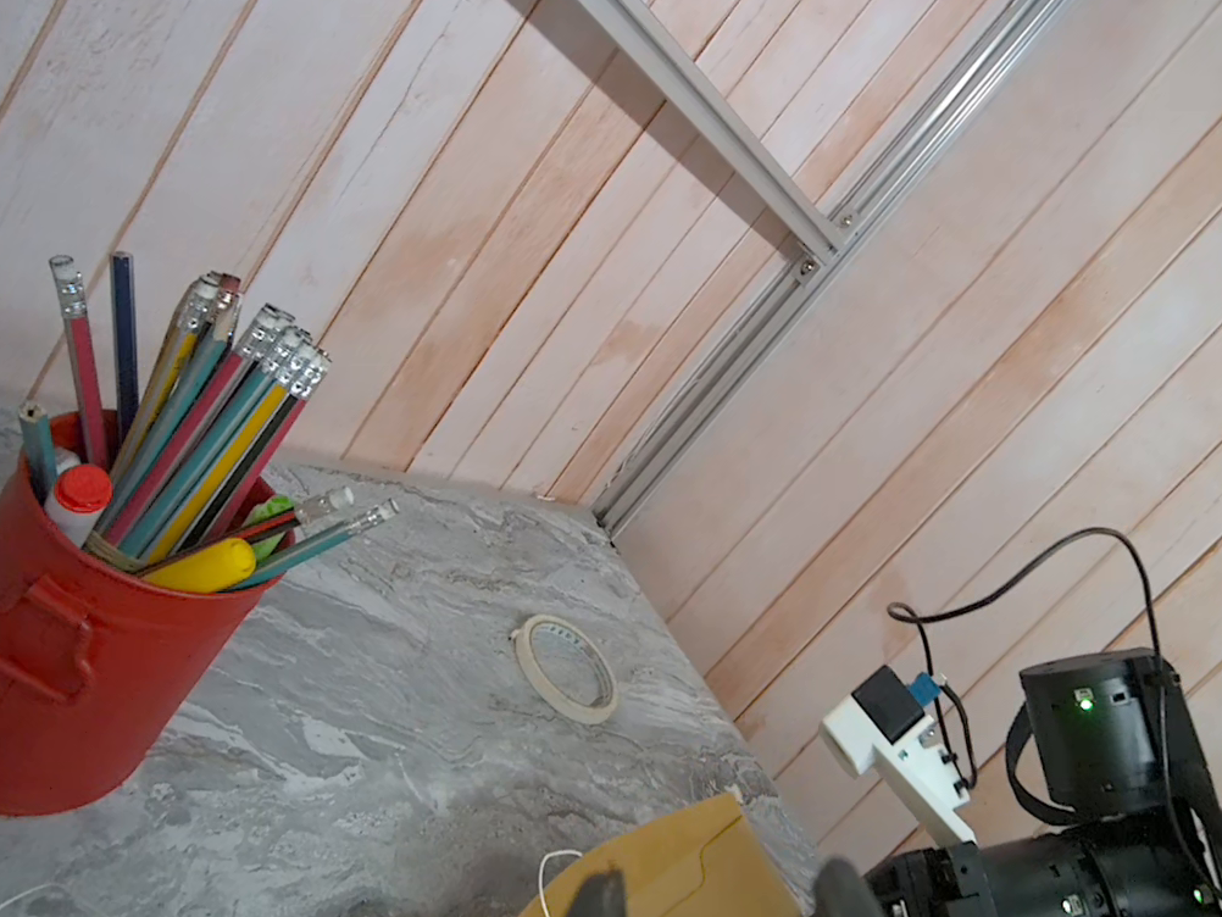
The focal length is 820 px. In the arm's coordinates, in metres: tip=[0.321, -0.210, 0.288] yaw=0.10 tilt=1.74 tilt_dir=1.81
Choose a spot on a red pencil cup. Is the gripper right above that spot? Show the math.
Red pencil cup: at (53, 662)
Going straight down, the gripper lands: below the picture
Offset right in the picture ~ -0.133 m
Offset up in the picture ~ 0.171 m
Picture right, in the arm's axes = (cos(yaw), sin(yaw)) = (cos(0.10), sin(0.10)) = (0.995, 0.100)
Picture up, in the arm's axes = (-sin(yaw), cos(yaw)) = (-0.100, 0.995)
Move = offset right * picture right + offset up * picture up = -0.133 * (0.995, 0.100) + 0.171 * (-0.100, 0.995) = (-0.149, 0.157) m
Goal = tip + move = (0.321, -0.210) + (-0.149, 0.157) = (0.172, -0.053) m
Length of the move = sqrt((-0.149)**2 + 0.157**2) = 0.216 m
Lined up (within 0.02 m)? 0.216 >= 0.02, so no
